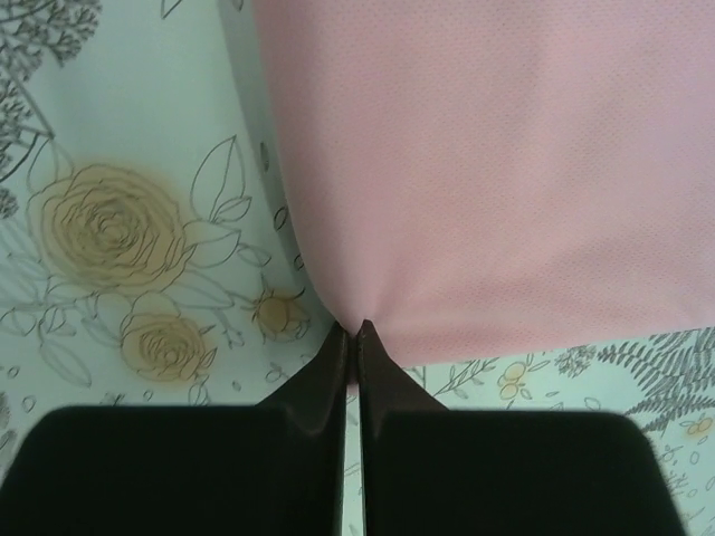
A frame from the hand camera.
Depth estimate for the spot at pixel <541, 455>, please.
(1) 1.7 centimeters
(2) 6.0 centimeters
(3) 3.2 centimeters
3

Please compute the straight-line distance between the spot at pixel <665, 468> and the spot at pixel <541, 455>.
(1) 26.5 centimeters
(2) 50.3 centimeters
1

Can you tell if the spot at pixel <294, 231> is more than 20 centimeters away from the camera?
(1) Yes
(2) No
2

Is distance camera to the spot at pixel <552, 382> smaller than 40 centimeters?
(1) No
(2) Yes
2

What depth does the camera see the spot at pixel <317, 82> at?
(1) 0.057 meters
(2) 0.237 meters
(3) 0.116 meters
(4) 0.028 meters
3

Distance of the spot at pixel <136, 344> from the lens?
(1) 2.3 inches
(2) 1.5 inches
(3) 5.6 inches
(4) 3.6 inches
3

